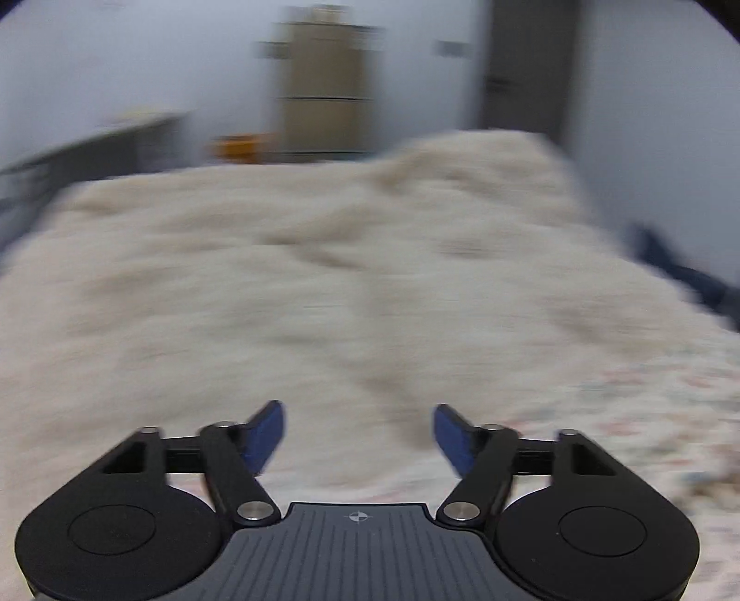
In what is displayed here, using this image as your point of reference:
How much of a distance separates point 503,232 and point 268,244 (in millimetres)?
347

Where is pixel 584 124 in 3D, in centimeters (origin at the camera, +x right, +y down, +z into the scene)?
(136.7, -123.4, 149.5)

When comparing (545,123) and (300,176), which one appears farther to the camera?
(545,123)

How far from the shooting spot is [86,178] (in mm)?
1129

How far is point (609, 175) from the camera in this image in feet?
4.758

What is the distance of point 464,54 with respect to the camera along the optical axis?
4.513 ft

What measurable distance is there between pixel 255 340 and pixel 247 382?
0.059 m

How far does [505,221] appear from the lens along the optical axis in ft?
1.449

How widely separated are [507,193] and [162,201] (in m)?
0.666

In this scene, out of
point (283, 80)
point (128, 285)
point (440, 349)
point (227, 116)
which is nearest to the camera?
point (440, 349)

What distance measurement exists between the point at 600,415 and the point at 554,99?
89.55 inches

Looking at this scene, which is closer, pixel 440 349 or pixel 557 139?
pixel 440 349

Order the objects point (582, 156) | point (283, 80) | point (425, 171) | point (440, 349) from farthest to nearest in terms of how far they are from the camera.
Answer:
1. point (582, 156)
2. point (283, 80)
3. point (425, 171)
4. point (440, 349)

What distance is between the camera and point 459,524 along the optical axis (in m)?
0.058

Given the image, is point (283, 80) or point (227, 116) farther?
point (227, 116)

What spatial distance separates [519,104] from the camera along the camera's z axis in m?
1.575

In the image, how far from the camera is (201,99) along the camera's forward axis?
1.250 m

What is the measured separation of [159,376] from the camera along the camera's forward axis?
0.295 metres

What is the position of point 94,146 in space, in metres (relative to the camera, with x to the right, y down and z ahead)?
(-1.171, -0.806, 1.041)

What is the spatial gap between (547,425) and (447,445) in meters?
0.163

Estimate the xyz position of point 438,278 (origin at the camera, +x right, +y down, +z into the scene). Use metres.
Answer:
(0.092, -0.058, 0.394)

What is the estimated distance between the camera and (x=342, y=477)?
255 millimetres

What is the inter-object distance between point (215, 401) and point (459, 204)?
0.411m
